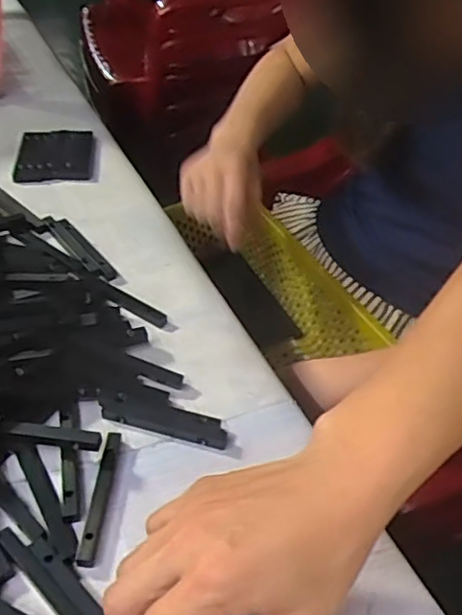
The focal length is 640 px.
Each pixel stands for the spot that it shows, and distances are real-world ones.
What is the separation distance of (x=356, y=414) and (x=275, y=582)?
7.9cm

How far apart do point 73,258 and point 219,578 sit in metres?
0.288

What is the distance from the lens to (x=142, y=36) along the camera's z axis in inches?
41.67

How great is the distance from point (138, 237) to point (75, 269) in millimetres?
66

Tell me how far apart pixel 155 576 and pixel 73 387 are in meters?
0.146

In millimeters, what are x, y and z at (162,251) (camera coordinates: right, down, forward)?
(-53, -43, 496)

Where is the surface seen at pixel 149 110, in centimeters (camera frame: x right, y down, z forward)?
(-13.8, -33.2, 107.6)

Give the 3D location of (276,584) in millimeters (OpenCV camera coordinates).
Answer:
(17, 107, 248)

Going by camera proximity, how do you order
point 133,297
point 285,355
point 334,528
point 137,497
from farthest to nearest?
1. point 285,355
2. point 133,297
3. point 137,497
4. point 334,528

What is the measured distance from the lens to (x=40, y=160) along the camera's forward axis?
0.559 meters

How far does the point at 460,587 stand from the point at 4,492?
1.275 ft

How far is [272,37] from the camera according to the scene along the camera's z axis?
3.655ft

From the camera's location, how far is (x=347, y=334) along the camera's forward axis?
0.644 metres

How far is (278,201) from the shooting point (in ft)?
2.642

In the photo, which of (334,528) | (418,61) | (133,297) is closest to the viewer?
(334,528)

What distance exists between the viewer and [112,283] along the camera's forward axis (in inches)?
18.41

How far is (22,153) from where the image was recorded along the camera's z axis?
0.568 m

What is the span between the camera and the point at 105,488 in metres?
0.347

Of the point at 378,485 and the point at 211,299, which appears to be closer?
the point at 378,485

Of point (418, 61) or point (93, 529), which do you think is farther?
point (418, 61)

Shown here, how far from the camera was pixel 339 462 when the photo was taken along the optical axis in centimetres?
27.6

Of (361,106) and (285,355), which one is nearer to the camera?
(361,106)

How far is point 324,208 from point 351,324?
168 mm
